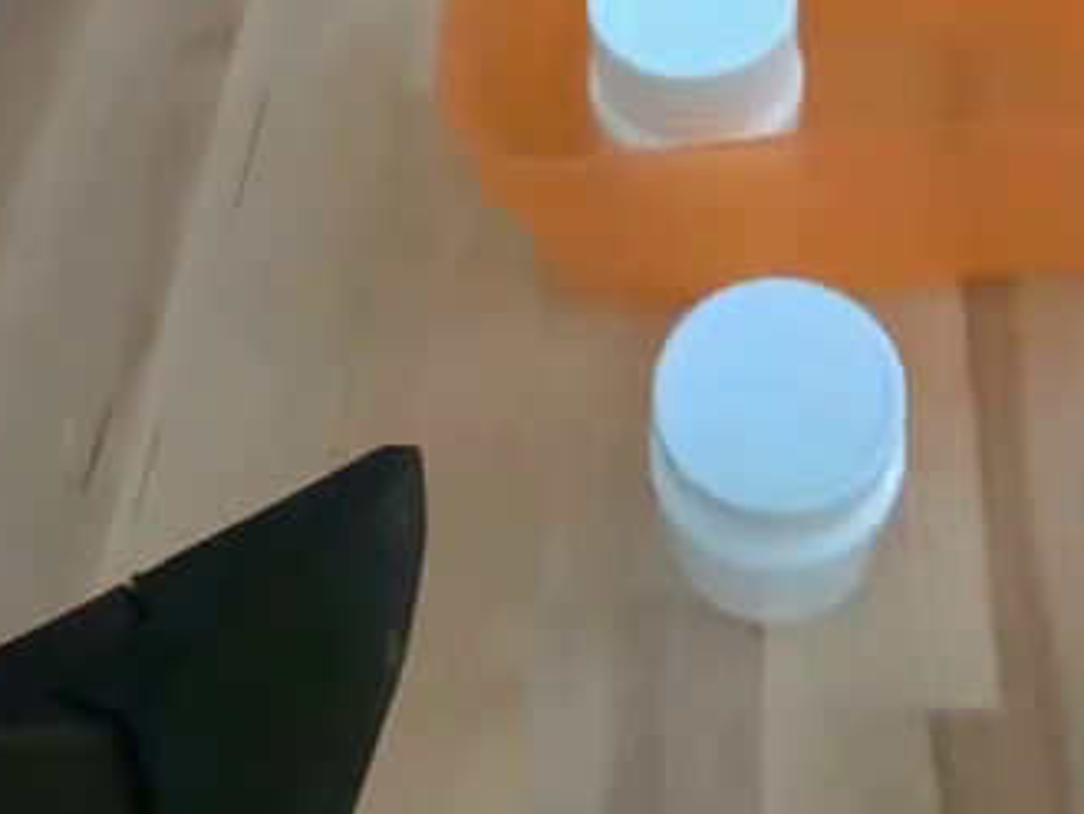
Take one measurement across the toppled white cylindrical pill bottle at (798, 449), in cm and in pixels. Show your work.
True size ≈ 3.5 cm
Endpoints: (654, 449), (904, 449)
Size in the image = 904 - 654 = 250 px
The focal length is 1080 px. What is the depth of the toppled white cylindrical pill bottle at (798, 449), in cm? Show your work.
Distance from the camera = focal length × true size / size in the image = 1080 × 3.5 / 250 = 15.1 cm
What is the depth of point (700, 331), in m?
0.156
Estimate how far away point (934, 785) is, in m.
0.191
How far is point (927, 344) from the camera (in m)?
0.229
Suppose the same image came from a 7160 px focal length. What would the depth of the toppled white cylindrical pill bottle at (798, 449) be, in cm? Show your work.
Distance from the camera = focal length × true size / size in the image = 7160 × 3.5 / 250 = 100.2 cm
